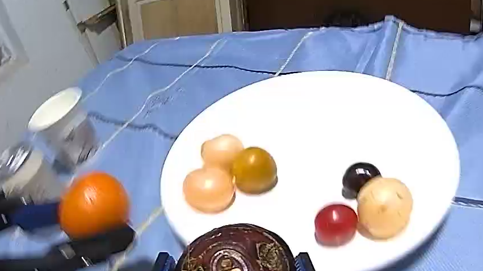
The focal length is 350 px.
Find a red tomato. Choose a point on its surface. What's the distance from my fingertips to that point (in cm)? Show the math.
Where the fingertips would meet: at (238, 270), depth ~ 12.9 cm
Red tomato: at (335, 221), depth ~ 23.5 cm
Forward = object depth - fingertip depth = 23.5 - 12.9 = 10.6 cm
Right of the fingertips ~ 6.8 cm
Down from the fingertips ~ -0.4 cm
Distance = sqrt(forward**2 + right**2 + down**2) = sqrt(10.6**2 + 6.8**2 + (-0.4)**2) = 12.6 cm
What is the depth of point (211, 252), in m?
0.112
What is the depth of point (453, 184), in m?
0.221
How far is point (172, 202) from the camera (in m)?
0.286
